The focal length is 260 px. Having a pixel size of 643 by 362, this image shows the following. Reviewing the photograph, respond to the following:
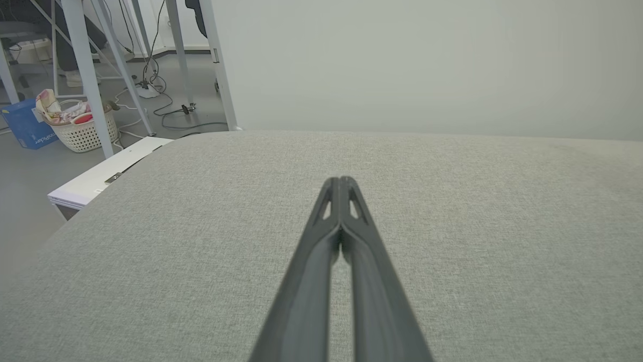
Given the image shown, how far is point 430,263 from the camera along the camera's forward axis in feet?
0.78

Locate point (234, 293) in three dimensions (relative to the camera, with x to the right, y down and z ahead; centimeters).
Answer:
(-7.3, 9.5, 22.6)

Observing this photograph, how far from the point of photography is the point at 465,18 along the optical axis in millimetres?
514

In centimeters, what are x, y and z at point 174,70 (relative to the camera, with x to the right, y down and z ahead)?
(-128.8, -96.9, 225.9)

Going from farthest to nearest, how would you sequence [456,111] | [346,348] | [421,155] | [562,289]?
[456,111], [421,155], [562,289], [346,348]

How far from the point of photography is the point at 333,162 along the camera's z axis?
0.37m

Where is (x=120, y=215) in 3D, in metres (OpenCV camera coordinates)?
(-0.238, 0.041, 0.313)

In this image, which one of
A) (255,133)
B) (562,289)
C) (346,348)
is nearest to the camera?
(346,348)

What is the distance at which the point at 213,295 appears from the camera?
0.744ft

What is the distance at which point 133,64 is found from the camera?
2.22 metres

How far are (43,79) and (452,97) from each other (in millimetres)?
2900

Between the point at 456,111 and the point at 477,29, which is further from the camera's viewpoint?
the point at 456,111

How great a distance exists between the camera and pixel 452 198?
30.0cm

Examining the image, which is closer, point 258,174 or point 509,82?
point 258,174

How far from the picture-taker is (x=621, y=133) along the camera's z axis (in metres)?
0.61

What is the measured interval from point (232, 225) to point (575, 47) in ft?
2.50

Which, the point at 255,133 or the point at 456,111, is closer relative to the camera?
the point at 255,133

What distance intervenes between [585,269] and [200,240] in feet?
1.20

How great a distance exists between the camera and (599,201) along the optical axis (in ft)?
0.94

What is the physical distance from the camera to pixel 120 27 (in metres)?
2.10

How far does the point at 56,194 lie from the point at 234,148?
23.66 inches

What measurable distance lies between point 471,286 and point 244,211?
0.23 m

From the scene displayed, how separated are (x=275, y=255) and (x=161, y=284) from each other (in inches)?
4.01
